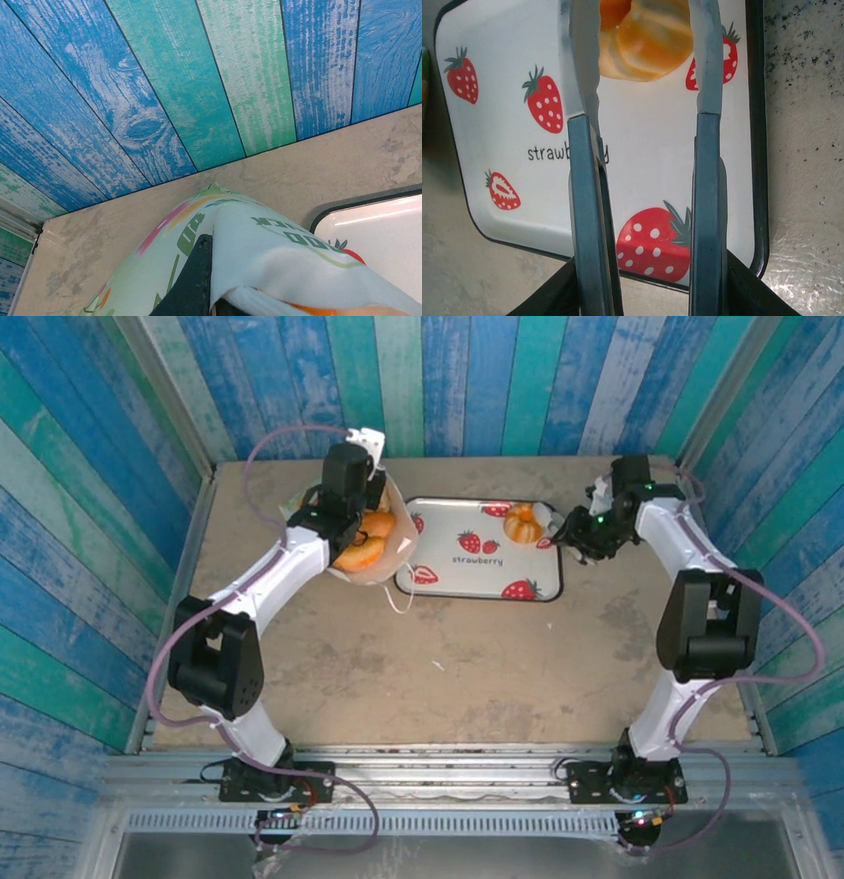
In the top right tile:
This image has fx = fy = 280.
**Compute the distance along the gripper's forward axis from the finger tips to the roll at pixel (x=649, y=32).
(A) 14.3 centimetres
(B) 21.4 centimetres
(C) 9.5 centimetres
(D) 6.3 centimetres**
C

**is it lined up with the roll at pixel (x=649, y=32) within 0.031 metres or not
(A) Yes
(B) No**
B

